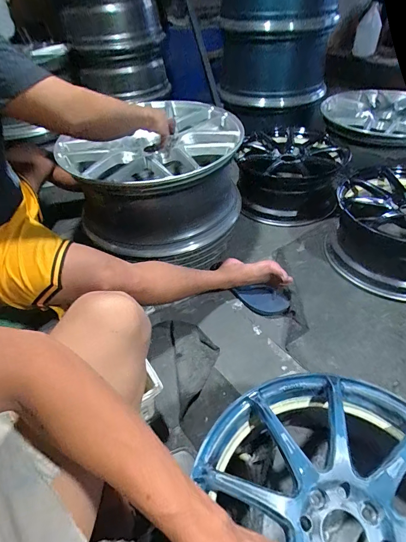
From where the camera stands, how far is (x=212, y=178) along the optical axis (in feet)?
2.886

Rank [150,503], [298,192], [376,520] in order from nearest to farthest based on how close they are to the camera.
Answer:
[150,503] < [376,520] < [298,192]

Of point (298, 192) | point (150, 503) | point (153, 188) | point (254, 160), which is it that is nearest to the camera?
point (150, 503)

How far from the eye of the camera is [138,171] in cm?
91.3

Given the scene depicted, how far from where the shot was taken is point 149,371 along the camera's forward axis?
2.081 ft

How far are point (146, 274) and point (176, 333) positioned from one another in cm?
22.4

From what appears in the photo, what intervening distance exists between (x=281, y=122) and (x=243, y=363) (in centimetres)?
133.7

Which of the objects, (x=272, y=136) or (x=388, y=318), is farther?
(x=272, y=136)

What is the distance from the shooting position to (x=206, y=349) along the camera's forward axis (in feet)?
2.803

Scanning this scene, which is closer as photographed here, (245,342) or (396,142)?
(245,342)

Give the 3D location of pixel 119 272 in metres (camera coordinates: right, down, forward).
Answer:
(-0.181, 0.003, 0.700)

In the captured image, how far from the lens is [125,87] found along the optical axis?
1.895 m

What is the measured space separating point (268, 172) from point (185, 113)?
0.351 m

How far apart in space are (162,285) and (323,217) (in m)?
0.765

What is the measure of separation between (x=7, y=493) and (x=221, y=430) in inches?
11.77

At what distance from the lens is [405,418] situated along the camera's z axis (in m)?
0.521

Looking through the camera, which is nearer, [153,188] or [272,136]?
[153,188]

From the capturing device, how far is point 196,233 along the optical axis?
37.72 inches

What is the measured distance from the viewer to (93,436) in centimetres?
27.5

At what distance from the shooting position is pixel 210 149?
93.5 centimetres

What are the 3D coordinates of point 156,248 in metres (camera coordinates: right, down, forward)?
(-0.139, -0.066, 0.959)

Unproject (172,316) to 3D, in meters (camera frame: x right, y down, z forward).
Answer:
(-0.090, 0.135, 0.953)

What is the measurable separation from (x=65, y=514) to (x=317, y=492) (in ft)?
1.149
